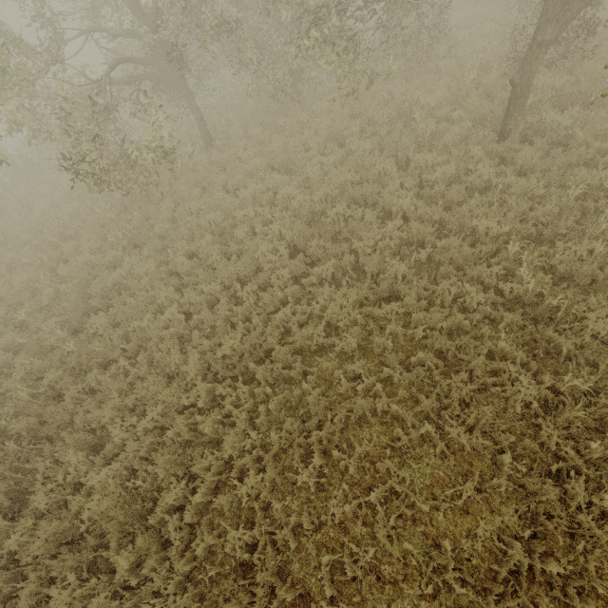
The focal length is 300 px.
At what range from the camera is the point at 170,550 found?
4.66 metres

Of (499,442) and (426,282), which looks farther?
(426,282)

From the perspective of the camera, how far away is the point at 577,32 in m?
7.92

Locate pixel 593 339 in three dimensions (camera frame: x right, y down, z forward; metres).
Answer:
(4.53, 0.56, 4.76)

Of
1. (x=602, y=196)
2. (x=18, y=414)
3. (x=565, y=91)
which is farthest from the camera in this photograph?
(x=565, y=91)

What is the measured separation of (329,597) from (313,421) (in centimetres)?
221

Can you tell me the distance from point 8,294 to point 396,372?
1197cm

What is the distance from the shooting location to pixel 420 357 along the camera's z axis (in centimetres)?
522

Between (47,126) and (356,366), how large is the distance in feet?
42.2

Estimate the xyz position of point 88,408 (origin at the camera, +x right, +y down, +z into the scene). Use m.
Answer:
(-4.72, 2.28, 6.67)

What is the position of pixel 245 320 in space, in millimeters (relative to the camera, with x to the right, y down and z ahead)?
(-1357, 386, 7059)

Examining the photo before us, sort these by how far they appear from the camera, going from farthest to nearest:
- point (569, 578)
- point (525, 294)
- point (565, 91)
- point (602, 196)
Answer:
point (565, 91)
point (602, 196)
point (525, 294)
point (569, 578)

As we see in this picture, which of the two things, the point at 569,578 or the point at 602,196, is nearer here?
the point at 569,578

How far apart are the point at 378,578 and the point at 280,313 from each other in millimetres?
4395

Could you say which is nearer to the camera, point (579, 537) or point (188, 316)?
point (579, 537)

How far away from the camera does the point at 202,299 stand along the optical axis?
7355mm

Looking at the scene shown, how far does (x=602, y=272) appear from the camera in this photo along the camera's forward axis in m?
5.35

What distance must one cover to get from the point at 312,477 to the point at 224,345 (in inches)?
111

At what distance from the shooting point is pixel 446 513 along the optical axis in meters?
4.20

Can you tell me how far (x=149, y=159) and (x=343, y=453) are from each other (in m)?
7.98

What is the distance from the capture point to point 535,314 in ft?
17.0

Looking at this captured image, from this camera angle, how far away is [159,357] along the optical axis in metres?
6.45

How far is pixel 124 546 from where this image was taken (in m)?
5.11
